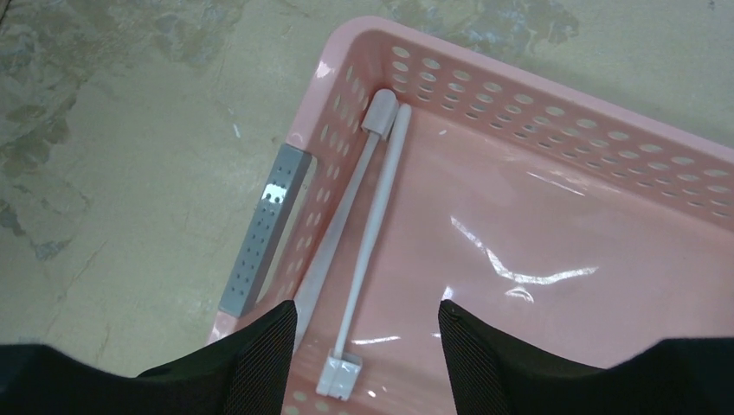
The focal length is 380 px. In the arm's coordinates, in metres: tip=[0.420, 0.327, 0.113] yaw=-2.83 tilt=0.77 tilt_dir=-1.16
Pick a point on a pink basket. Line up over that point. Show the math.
Pink basket: pixel (559, 222)
Spot straight below the gripper: (382, 273)
Offset right in the picture ≈ 0.111 m
Offset up in the picture ≈ 0.031 m
Picture right, in the arm's axes = (cos(yaw), sin(yaw)) = (cos(-2.83), sin(-2.83)) = (-0.952, -0.307)
Picture up, in the arm's axes = (-sin(yaw), cos(yaw)) = (0.307, -0.952)
Move = offset right * picture right + offset up * picture up = 0.111 * (-0.952, -0.307) + 0.031 * (0.307, -0.952) = (-0.096, -0.064) m
Target = tip + move = (0.420, 0.327) + (-0.096, -0.064) = (0.324, 0.263) m
Length of the move = sqrt((-0.096)^2 + (-0.064)^2) = 0.115 m
Lined up before moving (within 0.02 m)? 0.115 >= 0.02, so no
